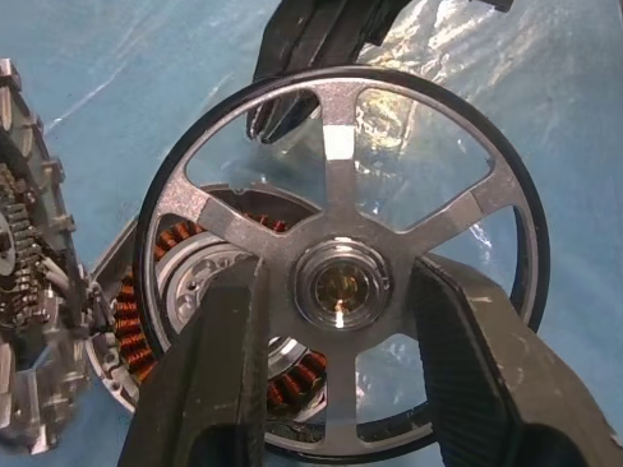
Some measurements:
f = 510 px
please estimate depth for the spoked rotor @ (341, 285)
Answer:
95 millimetres
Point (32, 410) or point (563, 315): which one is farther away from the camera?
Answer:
point (563, 315)
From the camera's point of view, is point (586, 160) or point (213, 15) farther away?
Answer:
point (213, 15)
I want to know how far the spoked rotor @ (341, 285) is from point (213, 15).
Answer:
285 millimetres
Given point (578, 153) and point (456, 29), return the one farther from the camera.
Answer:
point (456, 29)
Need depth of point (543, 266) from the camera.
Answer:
101 millimetres
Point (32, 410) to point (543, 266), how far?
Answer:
107 millimetres
